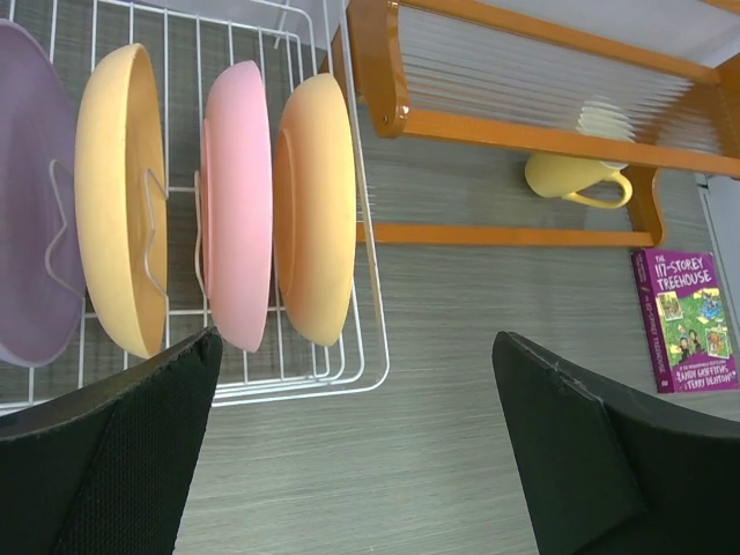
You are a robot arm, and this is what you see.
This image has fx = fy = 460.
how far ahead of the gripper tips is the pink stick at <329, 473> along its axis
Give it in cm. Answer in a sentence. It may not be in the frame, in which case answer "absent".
absent
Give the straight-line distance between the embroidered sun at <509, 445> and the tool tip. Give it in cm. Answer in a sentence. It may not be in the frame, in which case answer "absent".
absent
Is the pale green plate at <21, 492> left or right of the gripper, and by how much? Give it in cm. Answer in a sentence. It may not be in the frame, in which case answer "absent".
absent
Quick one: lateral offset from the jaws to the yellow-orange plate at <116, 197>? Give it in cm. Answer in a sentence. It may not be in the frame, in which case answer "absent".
The horizontal offset in the image from the tool tip to the yellow-orange plate at <116, 197> is 11.3 centimetres to the left.
